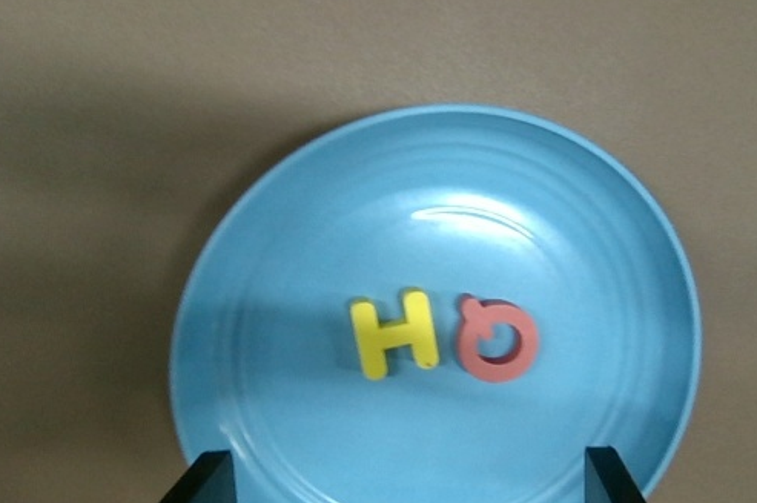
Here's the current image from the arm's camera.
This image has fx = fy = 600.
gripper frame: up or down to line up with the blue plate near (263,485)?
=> down
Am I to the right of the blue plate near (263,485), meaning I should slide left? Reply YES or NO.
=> YES
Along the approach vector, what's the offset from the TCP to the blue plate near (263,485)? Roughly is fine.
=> 6 cm
